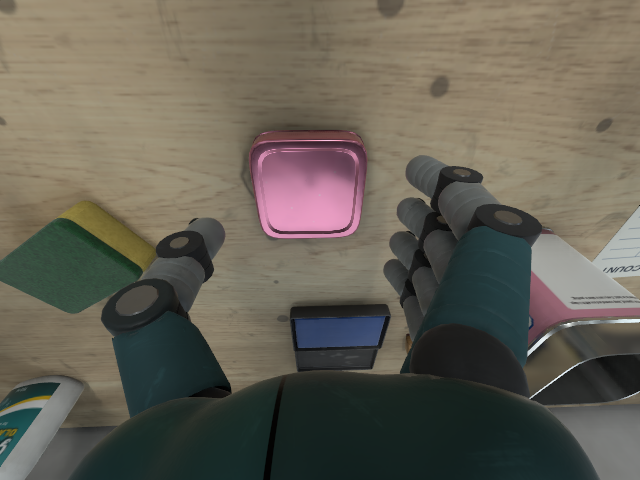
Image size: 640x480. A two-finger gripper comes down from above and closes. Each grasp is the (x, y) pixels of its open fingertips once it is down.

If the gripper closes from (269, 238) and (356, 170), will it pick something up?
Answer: No

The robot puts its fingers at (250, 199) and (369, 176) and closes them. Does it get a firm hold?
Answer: Yes

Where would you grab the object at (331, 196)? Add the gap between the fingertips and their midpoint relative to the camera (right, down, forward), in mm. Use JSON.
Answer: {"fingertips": [[246, 188], [369, 185]], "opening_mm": 90, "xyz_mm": [-8, -39, 183]}

